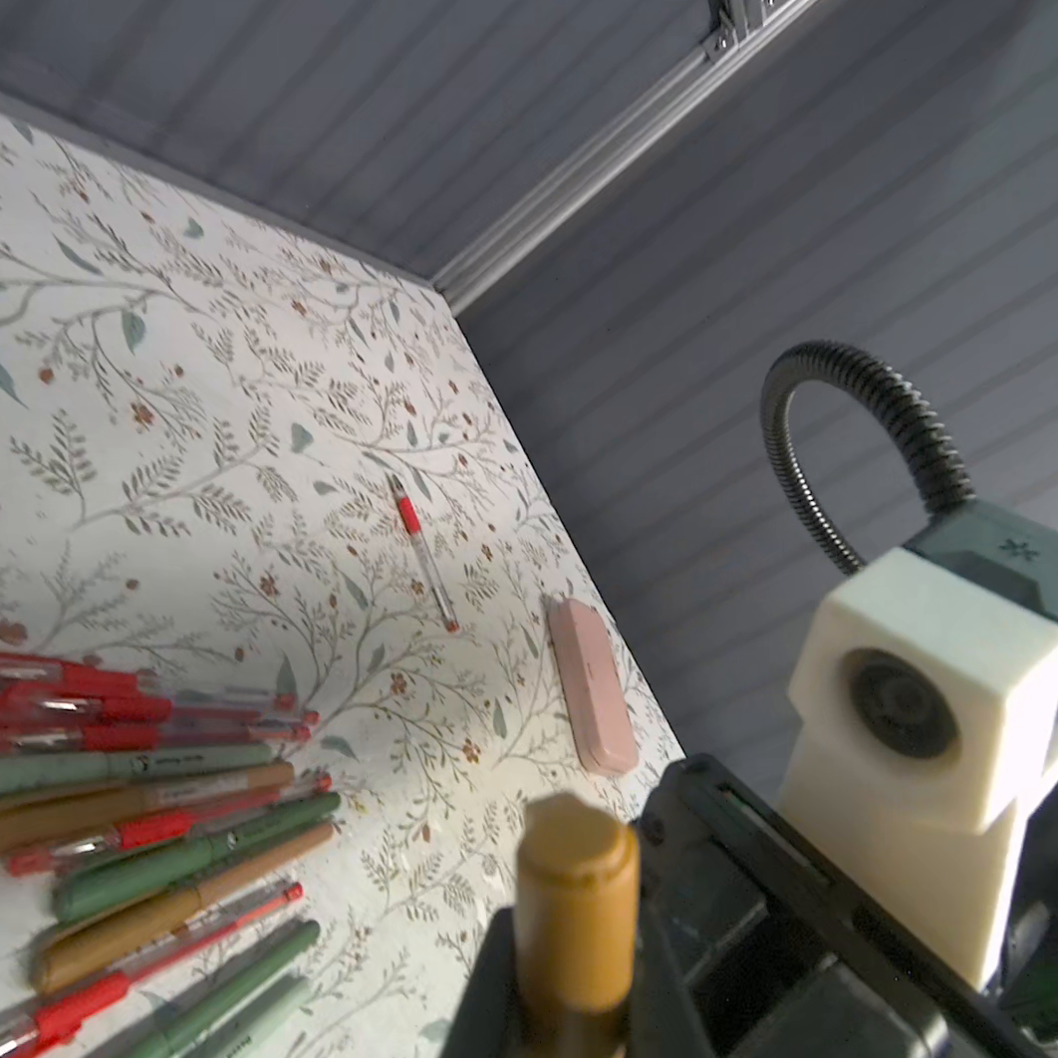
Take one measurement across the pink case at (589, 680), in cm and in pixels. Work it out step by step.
Real size ~ 16.6 cm
Edge pixels: (569, 599), (613, 776)
Size in pixels = sqrt((613 - 569)**2 + (776 - 599)**2) = 182 px
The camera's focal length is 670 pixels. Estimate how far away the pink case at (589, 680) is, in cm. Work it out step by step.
Depth = focal length * real size / size in pixels = 670 * 16.6 / 182 = 61.1 cm
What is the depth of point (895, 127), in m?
0.717
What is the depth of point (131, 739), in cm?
28.8
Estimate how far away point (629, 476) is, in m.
0.869
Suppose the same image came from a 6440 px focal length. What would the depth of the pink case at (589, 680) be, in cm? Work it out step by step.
Depth = focal length * real size / size in pixels = 6440 * 16.6 / 182 = 587.4 cm
